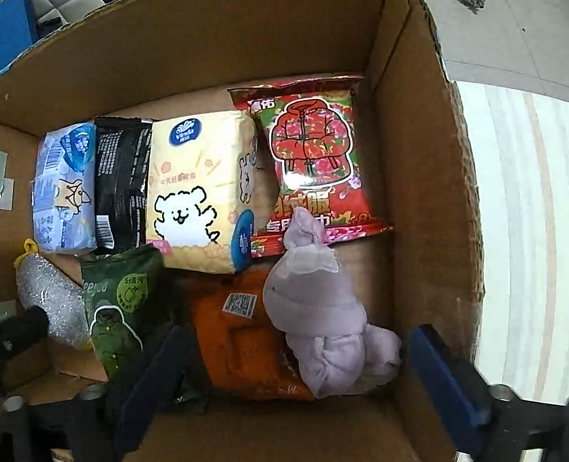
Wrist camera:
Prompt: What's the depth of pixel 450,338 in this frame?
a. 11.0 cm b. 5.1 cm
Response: a

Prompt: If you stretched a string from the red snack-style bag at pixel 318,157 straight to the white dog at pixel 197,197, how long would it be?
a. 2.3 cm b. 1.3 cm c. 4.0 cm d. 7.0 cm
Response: d

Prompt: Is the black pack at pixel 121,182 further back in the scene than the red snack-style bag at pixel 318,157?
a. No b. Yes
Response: b

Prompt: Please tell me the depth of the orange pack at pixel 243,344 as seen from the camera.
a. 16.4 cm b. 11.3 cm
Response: a

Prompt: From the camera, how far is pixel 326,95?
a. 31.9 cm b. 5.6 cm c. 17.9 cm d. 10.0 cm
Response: c

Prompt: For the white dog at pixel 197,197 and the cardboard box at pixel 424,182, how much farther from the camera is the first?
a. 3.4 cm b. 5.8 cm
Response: a

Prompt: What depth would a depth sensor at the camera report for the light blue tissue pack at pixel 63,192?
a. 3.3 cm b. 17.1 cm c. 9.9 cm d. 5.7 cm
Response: b

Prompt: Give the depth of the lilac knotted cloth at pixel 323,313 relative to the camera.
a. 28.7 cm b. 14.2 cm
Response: b

